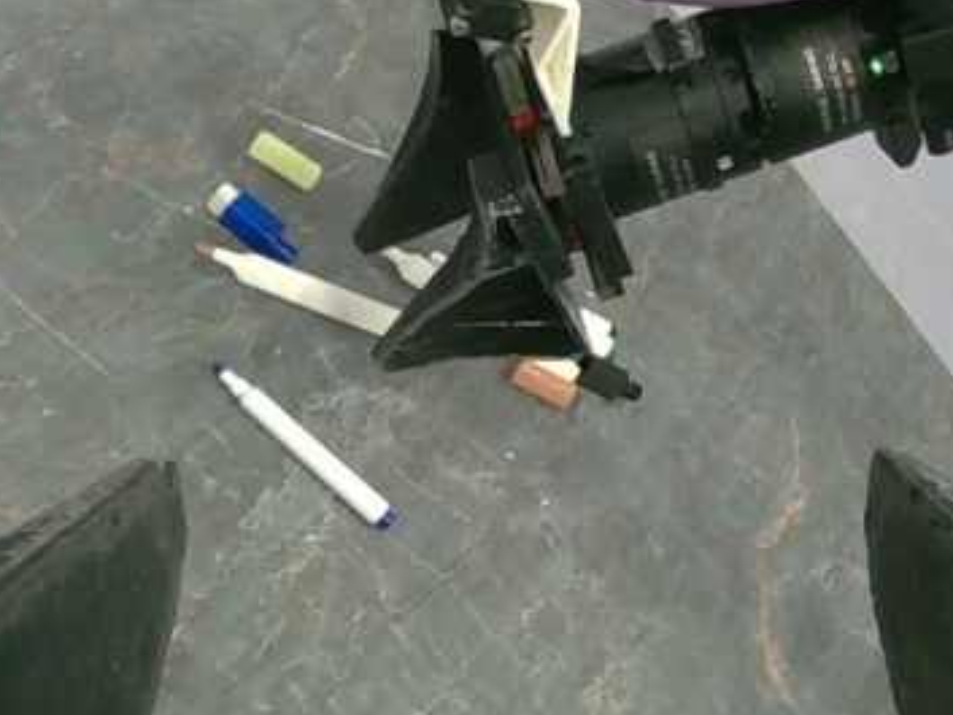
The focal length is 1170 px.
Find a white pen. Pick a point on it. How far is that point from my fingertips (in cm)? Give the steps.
Where the fingertips would meet: pixel (521, 481), depth ≈ 14.9 cm
White pen: pixel (284, 427), depth ≈ 42.6 cm
Forward = object depth - fingertip depth = 42.6 - 14.9 = 27.7 cm
Right of the fingertips ≈ -9.0 cm
Down from the fingertips ≈ 1.5 cm
Distance = √(forward² + right² + down²) = √(27.7² + (-9.0)² + 1.5²) = 29.2 cm
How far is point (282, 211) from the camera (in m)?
0.492
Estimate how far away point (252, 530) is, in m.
0.403
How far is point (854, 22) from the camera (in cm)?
36.3
